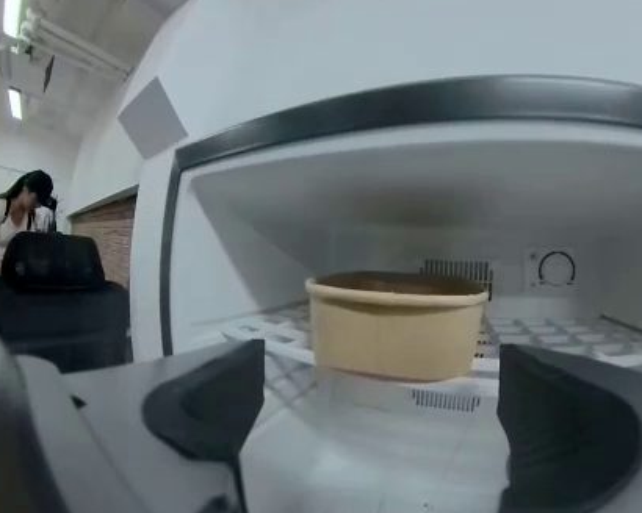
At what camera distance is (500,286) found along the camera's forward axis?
21.6 centimetres

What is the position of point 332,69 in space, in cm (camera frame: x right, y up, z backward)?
(0.6, 40.1, -42.6)

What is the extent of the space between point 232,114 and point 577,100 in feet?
2.38

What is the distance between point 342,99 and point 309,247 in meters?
0.20

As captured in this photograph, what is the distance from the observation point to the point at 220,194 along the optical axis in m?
0.18

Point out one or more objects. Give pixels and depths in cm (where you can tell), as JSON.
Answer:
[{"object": "tan paper container", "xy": [396, 327], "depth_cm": 10.9}, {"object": "wire shelf", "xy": [591, 337]}]

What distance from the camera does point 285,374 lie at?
267 millimetres

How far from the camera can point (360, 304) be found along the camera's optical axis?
115 millimetres

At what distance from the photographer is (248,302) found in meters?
0.22

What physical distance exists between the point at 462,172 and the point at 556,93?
0.06 m

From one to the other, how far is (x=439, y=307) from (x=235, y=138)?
0.15 meters

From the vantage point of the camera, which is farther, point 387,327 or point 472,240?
point 472,240

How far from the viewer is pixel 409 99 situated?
0.264ft

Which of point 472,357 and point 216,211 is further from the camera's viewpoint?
point 216,211

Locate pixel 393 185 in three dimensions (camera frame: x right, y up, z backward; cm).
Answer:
(4.2, 4.2, -13.1)

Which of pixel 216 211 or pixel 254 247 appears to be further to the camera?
pixel 254 247

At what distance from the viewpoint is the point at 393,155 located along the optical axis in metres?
0.10

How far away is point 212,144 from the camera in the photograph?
5.86 inches
